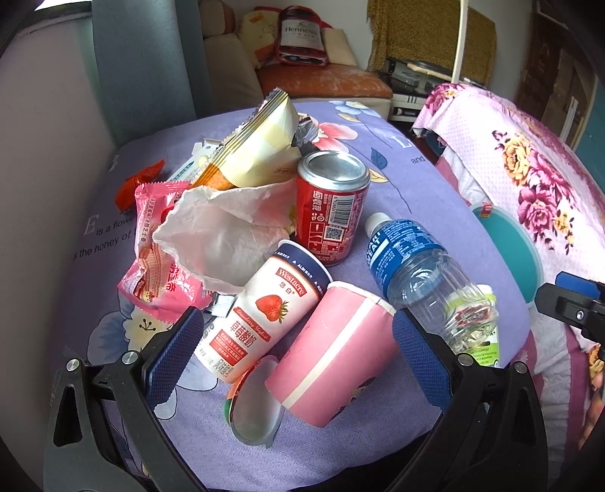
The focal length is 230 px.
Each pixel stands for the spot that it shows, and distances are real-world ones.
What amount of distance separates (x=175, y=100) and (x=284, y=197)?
500 mm

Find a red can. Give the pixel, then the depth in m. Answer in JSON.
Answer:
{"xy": [329, 204], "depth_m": 0.166}

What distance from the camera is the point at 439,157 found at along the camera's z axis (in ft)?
2.27

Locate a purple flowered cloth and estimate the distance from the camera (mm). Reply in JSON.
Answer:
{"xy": [397, 178], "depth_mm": 308}

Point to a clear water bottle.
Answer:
(420,280)

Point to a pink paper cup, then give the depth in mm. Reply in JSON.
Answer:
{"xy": [333, 360], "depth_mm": 123}

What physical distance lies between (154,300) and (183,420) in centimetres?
10.9

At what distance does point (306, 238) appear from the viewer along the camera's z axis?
203mm

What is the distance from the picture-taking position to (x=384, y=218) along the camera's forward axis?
25.5cm

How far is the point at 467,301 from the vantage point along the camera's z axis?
121 mm

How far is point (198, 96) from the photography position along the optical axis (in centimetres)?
68.1

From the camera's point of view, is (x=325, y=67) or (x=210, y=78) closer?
(x=210, y=78)

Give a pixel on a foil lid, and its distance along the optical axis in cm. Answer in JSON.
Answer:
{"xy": [253, 409], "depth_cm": 13.2}

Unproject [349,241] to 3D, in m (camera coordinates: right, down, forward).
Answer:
(0.047, -0.004, 0.203)

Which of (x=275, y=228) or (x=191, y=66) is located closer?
(x=275, y=228)

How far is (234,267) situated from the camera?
179 mm

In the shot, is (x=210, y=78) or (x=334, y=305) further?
(x=210, y=78)

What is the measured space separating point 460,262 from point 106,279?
42.8 centimetres

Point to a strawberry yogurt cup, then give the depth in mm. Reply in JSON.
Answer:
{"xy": [265, 314], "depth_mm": 153}

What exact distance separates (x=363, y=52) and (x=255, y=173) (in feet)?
5.64

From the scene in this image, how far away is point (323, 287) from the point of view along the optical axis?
17.2 cm

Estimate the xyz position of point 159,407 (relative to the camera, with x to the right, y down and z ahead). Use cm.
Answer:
(-12.2, 14.3, 14.2)

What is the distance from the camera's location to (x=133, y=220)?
26.9cm
